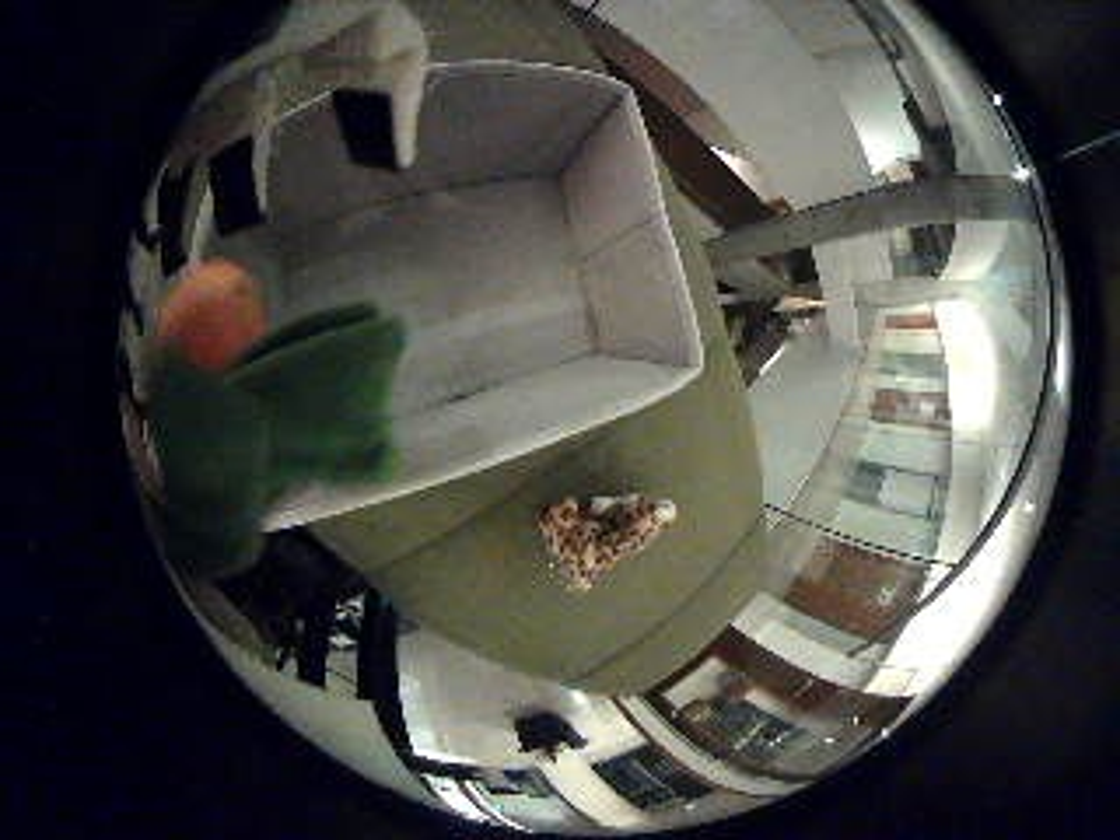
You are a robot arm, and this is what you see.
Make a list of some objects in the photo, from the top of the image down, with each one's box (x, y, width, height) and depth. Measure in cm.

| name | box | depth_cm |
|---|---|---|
| white cardboard box | [203, 63, 501, 465] | 27.5 |
| spotted giraffe plush toy | [539, 494, 137, 98] | 24.7 |

